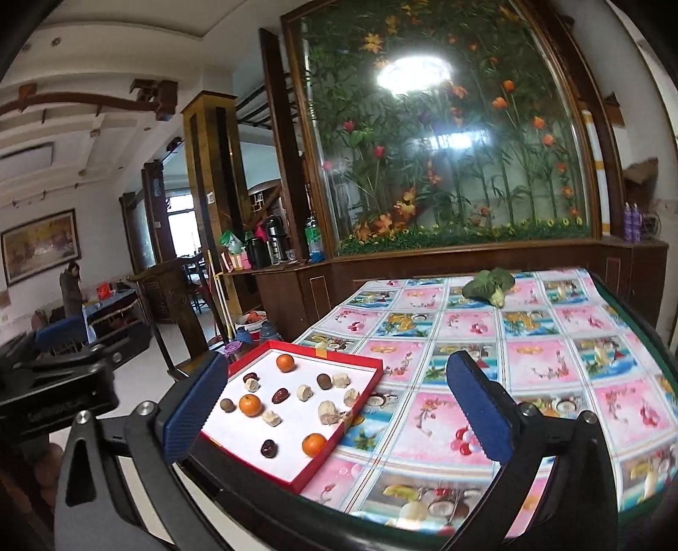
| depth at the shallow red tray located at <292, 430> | 31.3 cm |
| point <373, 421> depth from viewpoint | 31.7 cm |
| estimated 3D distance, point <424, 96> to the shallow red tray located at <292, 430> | 171.6 cm |
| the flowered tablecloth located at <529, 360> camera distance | 33.4 cm |
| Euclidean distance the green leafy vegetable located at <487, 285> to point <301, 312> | 141.5 cm |
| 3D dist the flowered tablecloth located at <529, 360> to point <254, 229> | 226.3 cm |
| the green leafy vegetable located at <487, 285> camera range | 56.8 cm |
